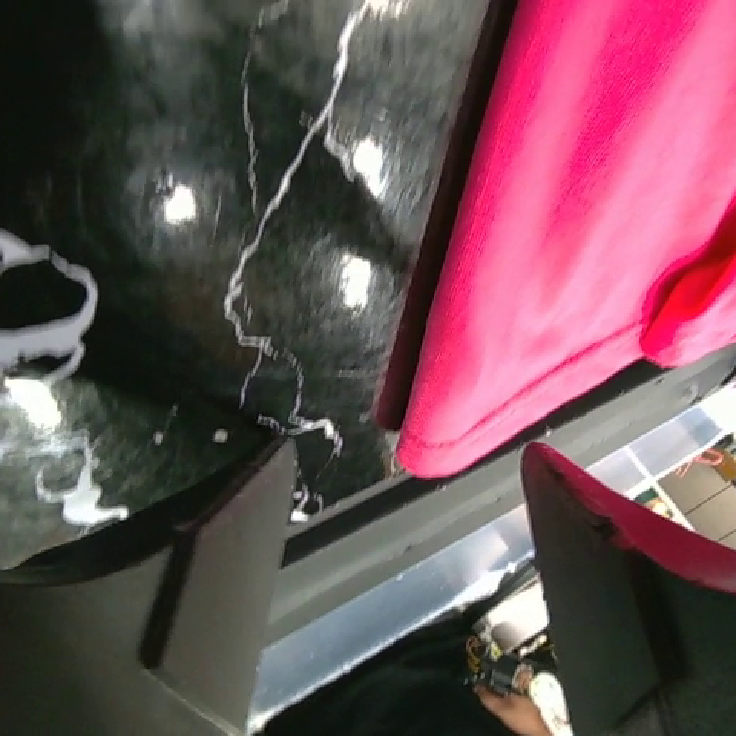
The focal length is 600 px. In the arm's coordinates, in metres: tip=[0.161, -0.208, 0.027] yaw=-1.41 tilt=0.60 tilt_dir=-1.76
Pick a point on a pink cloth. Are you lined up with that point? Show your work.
Pink cloth: at (690, 160)
Where the gripper would land if it went straight down: (369, 394)
Error right in the picture ≈ 0.083 m
Error up in the picture ≈ 0.045 m
Picture right, in the arm's axes = (cos(yaw), sin(yaw)) = (cos(-1.41), sin(-1.41)) = (0.160, -0.987)
Picture up, in the arm's axes = (-sin(yaw), cos(yaw)) = (0.987, 0.160)
Move = error right × picture right + error up × picture up = 0.083 × (0.160, -0.987) + 0.045 × (0.987, 0.160) = (0.058, -0.075) m
Goal = tip + move = (0.161, -0.208) + (0.058, -0.075) = (0.219, -0.283) m
Length of the move = √(0.058² + (-0.075)²) = 0.095 m
Lined up (within 0.02 m)? 0.095 ≥ 0.02, so no
